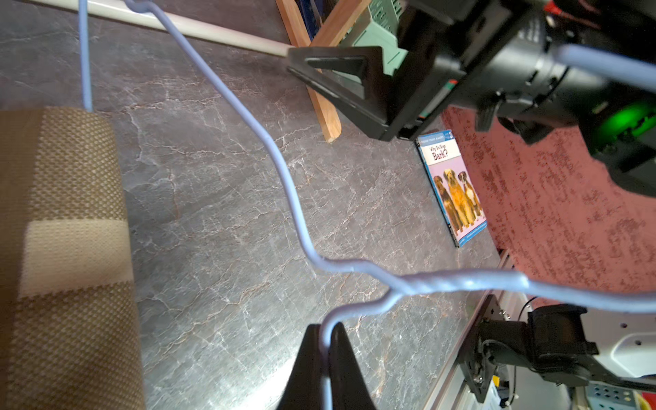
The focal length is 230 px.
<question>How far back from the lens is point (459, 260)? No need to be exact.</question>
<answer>450 mm</answer>
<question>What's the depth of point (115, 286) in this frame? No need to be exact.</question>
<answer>113 mm</answer>
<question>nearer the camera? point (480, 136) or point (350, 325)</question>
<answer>point (350, 325)</answer>
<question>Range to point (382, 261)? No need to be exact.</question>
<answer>317 mm</answer>
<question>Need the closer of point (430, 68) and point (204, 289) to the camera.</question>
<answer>point (430, 68)</answer>
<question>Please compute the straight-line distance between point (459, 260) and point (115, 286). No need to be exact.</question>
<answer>500 mm</answer>
